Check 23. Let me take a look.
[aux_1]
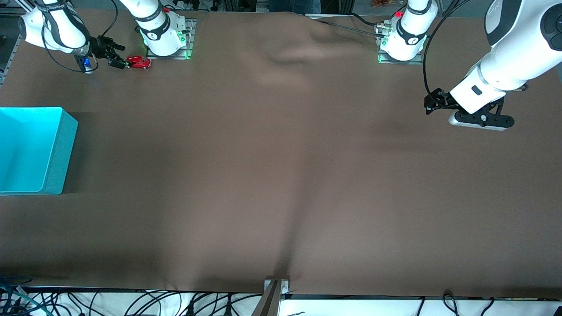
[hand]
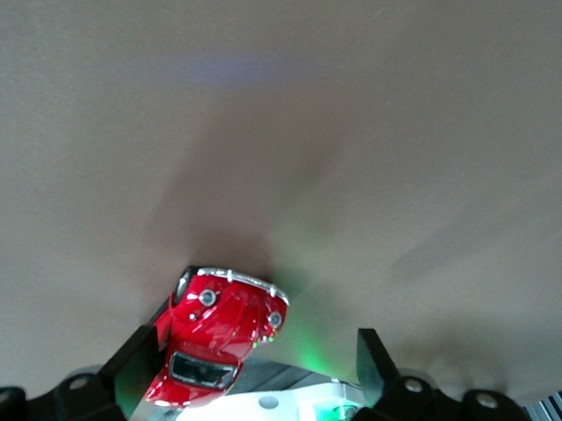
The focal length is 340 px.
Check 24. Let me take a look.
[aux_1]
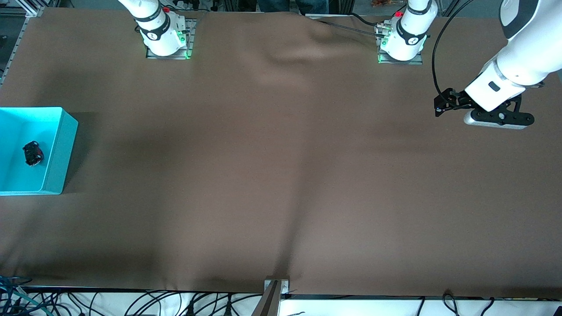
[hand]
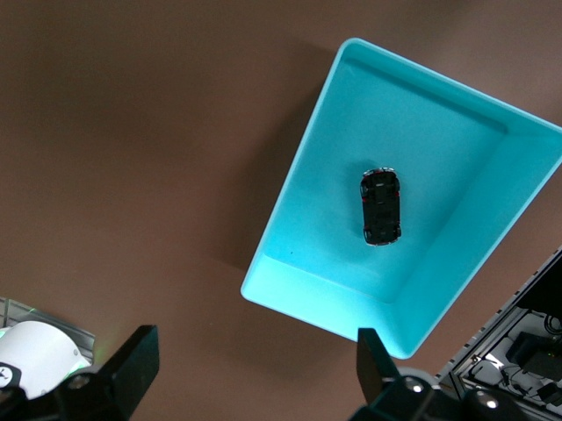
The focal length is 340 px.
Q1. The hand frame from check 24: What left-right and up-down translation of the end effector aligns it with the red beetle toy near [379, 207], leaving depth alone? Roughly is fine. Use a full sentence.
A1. The end effector points straight at the red beetle toy near [379, 207] after shifting 14 centimetres to the right and 3 centimetres up.

